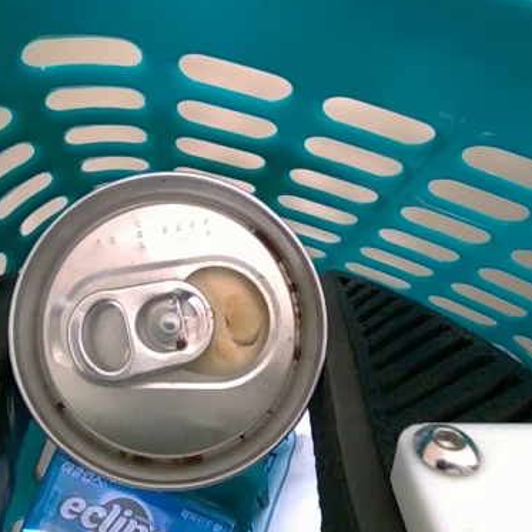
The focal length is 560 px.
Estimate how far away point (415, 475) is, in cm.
6.6
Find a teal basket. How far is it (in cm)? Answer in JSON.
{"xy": [447, 106], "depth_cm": 11.4}
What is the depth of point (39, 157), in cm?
15.6
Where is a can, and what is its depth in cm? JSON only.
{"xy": [169, 323], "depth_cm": 10.2}
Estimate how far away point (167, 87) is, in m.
0.133
